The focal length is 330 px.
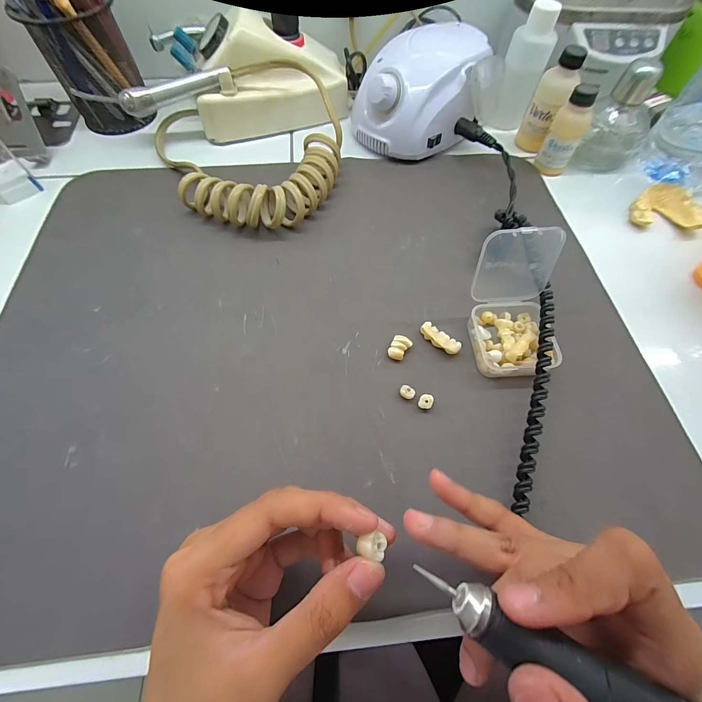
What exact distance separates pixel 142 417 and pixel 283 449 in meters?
0.098

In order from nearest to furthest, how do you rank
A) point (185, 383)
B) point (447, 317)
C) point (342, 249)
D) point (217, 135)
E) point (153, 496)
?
point (153, 496) < point (185, 383) < point (447, 317) < point (342, 249) < point (217, 135)

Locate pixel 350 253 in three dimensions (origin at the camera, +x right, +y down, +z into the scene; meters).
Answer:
(-0.001, -0.087, 0.298)

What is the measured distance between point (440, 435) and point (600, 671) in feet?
0.429

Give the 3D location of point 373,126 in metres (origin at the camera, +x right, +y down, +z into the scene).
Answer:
(0.023, -0.231, 0.345)

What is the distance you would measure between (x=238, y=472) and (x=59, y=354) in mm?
158

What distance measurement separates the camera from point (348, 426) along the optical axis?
0.738 feet

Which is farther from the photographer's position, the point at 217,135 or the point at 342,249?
the point at 217,135

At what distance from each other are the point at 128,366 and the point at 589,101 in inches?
17.79

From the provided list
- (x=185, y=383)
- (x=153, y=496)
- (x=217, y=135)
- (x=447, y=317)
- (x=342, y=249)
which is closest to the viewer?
(x=153, y=496)

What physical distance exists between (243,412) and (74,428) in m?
0.108

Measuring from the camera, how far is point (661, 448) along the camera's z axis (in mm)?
229

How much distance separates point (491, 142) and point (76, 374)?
41.5 cm

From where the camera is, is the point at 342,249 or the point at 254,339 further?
the point at 342,249

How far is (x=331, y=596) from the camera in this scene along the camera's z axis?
12.8 centimetres

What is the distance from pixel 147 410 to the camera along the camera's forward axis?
8.96 inches

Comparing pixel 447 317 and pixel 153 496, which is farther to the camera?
pixel 447 317

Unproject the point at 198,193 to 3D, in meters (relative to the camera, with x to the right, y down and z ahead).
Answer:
(-0.131, -0.136, 0.289)

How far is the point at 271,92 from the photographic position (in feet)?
1.149

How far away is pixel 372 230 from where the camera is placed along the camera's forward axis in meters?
0.313

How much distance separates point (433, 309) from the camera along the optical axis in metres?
0.274

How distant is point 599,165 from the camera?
1.223 feet

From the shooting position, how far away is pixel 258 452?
0.220 meters
